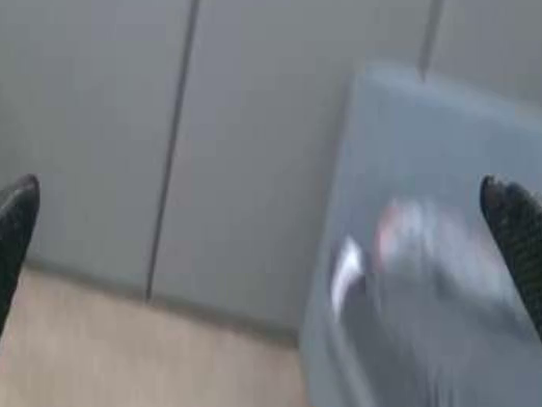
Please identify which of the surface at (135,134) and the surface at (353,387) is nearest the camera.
The surface at (353,387)
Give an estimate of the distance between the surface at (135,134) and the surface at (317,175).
0.48 m
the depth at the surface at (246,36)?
1.26 m
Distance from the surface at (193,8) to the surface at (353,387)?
0.77 m
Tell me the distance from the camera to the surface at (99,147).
1.27 m
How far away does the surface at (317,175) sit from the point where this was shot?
1.36 m
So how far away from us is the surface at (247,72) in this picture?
1.28 m
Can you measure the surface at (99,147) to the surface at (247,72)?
0.41 m
